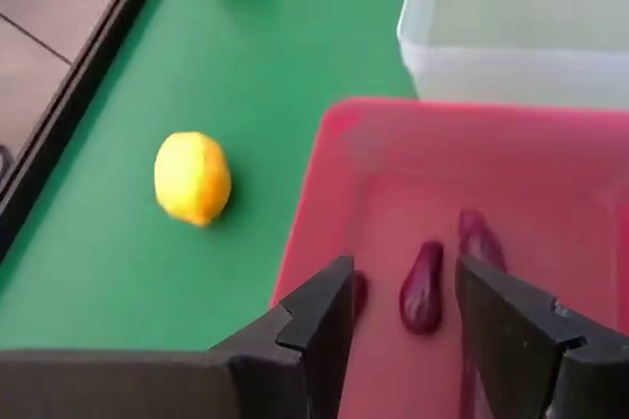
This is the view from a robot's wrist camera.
* **distance from camera to the yellow lemon seen at column 190, row 168:** 0.252m
* **width across the eggplant seen at column 421, row 307:** 0.022m
* **range the yellow lemon seen at column 190, row 168 to the eggplant seen at column 421, row 307:** 0.176m
* **the eggplant seen at column 421, row 307 actual length:** 0.054m
